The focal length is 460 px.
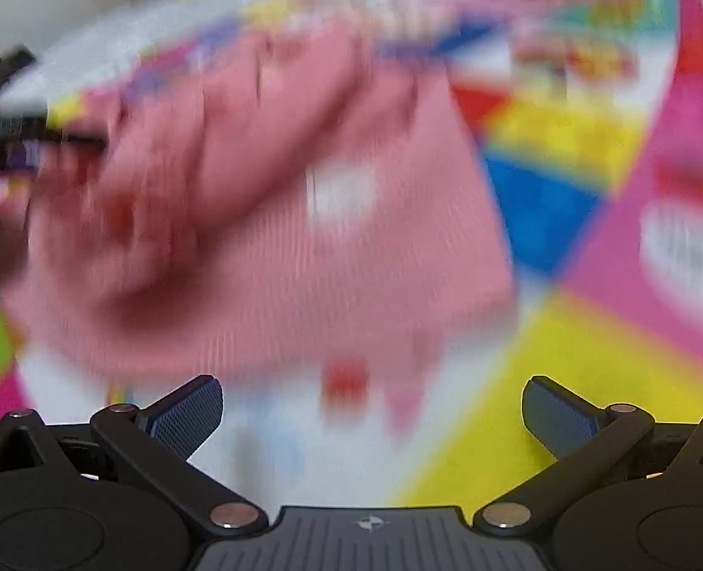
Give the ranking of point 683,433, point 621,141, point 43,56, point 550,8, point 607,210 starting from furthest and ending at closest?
point 43,56 → point 550,8 → point 621,141 → point 607,210 → point 683,433

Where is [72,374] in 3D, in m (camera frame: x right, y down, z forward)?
(-0.129, 0.042, 0.182)

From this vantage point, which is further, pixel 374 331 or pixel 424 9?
pixel 424 9

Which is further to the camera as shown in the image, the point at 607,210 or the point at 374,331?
the point at 607,210

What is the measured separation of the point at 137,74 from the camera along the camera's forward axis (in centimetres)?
54.8

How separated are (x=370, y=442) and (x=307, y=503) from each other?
0.029 meters

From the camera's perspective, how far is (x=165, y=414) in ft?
0.327

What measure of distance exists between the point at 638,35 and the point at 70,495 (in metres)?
0.573

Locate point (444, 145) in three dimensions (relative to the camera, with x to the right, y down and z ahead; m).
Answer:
(0.046, -0.070, 0.221)

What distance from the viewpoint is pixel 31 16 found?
50.71 inches

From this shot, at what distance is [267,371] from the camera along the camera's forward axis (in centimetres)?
16.7

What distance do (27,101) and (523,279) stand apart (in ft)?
3.040

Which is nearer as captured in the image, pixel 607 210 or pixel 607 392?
pixel 607 392

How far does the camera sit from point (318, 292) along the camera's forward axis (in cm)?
18.3

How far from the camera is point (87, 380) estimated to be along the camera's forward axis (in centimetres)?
17.8

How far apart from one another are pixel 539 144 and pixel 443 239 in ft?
0.414

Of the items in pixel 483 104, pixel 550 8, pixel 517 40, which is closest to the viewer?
pixel 483 104

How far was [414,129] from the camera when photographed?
0.234 meters

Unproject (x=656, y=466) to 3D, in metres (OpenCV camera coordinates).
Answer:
(0.064, 0.039, 0.077)

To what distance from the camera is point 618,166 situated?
23.6 centimetres

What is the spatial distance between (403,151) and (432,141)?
0.050ft

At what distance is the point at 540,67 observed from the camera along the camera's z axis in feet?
1.159

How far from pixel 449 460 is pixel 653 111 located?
30.5 cm
